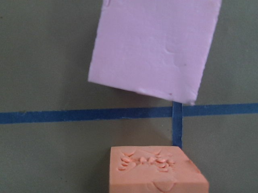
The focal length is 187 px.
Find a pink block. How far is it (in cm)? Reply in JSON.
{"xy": [153, 48], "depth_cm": 10.1}
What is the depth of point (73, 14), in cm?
15.0
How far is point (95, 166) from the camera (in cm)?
16.8
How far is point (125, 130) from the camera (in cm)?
16.6
